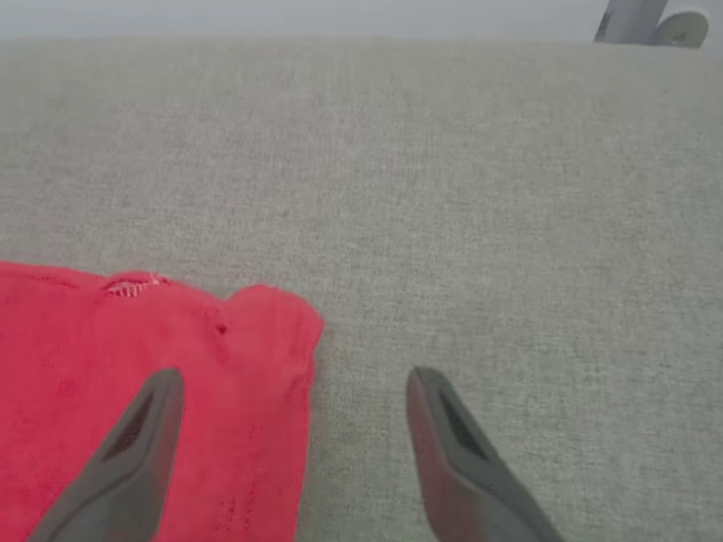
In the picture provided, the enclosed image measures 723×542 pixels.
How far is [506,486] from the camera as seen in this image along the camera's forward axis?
3.09 inches

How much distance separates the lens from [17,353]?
0.181 meters

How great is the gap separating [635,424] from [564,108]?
0.518 ft

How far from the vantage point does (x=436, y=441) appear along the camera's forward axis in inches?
3.45

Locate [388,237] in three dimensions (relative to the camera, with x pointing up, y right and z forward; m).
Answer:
(0.013, 0.010, 0.225)

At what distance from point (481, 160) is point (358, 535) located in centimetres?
16.6

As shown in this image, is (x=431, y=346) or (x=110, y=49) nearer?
(x=431, y=346)

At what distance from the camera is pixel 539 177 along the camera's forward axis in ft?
0.823

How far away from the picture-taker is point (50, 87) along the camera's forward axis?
0.909 ft

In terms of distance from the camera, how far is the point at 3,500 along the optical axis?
15.5cm

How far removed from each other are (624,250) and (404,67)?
145mm

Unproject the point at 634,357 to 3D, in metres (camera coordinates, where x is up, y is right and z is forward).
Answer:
(-0.030, 0.093, 0.203)

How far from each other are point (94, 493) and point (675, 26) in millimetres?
578

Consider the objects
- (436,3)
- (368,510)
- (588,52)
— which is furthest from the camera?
(436,3)

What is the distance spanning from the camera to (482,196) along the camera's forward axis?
0.794 feet

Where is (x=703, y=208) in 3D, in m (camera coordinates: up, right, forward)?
(0.025, 0.139, 0.246)

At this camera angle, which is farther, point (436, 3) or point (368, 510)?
point (436, 3)

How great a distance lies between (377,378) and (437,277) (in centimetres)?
4.9

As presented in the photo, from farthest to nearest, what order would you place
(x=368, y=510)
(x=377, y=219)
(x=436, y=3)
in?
(x=436, y=3) → (x=377, y=219) → (x=368, y=510)

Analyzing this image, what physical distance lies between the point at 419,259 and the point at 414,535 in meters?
0.100

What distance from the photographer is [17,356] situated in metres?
0.180

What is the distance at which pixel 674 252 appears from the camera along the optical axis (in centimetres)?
23.1
